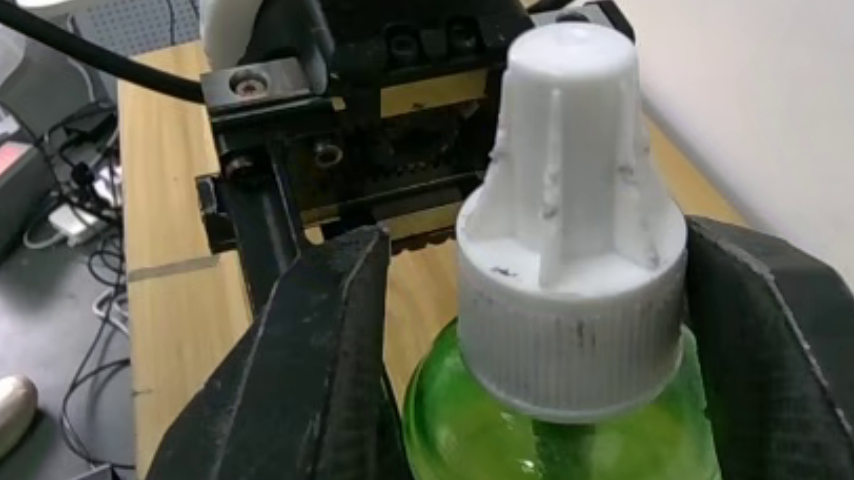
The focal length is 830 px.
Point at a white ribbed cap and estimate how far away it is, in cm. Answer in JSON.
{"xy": [566, 230], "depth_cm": 8.9}
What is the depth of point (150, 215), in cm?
43.7
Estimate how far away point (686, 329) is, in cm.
10.6
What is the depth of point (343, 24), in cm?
13.6
